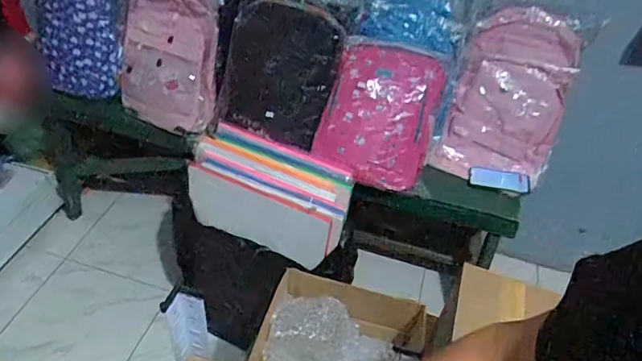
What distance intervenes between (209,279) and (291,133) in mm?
462

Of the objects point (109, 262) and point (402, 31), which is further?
point (109, 262)

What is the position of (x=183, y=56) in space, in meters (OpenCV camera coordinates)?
(-0.350, -0.317, 1.277)

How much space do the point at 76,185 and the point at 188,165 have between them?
28.60 inches

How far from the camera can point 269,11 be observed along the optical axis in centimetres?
132.2

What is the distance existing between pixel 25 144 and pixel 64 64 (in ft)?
1.40

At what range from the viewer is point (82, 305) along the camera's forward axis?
4.969 ft

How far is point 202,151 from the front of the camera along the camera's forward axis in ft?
4.04

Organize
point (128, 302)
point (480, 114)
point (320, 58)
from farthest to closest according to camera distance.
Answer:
point (128, 302) > point (480, 114) > point (320, 58)

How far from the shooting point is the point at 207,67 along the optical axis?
1.29m

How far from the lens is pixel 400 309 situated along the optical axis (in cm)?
87.1

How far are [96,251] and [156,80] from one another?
0.66 meters

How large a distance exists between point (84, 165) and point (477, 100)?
4.230 ft

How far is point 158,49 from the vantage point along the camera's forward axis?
4.259 ft

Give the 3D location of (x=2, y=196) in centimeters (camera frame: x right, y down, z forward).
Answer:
(-98.4, 4.8, 154.9)

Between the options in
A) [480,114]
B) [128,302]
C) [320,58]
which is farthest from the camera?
[128,302]

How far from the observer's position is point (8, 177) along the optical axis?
1.57 metres

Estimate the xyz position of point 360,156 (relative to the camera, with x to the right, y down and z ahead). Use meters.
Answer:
(0.101, -0.061, 1.291)

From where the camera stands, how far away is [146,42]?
1.30 meters

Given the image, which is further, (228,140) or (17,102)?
(17,102)

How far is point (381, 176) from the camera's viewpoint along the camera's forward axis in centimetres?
127.4

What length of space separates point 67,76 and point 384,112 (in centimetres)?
88.1

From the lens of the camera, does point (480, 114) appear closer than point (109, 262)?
Yes
